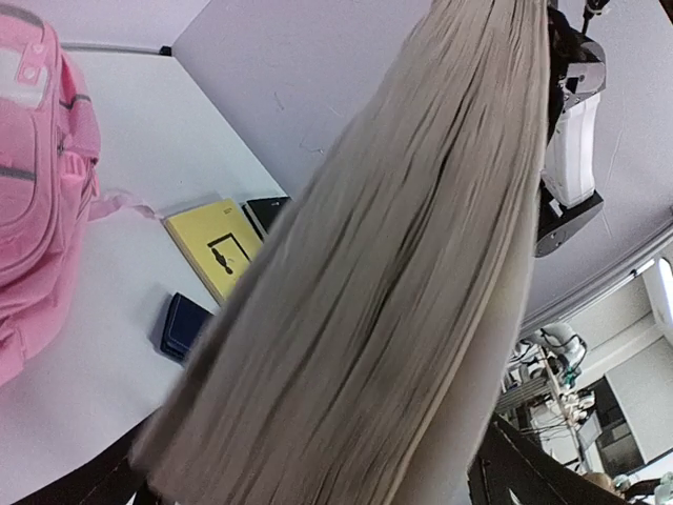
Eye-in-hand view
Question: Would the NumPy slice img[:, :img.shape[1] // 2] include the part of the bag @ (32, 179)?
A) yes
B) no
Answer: A) yes

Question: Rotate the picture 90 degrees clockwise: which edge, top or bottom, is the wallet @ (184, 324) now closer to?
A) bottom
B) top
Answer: B) top

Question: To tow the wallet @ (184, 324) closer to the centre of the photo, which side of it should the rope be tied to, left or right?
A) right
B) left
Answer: A) right

